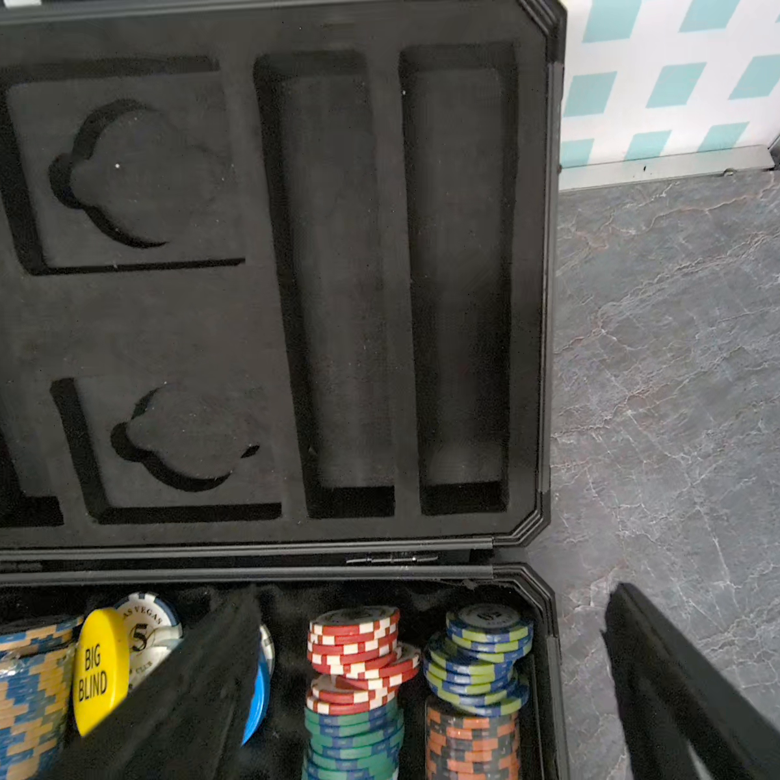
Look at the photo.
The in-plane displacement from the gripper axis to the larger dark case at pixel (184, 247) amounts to 103 mm left and 51 mm up.
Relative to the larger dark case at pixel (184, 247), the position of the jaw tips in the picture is lower.
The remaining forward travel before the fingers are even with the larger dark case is 123 mm.
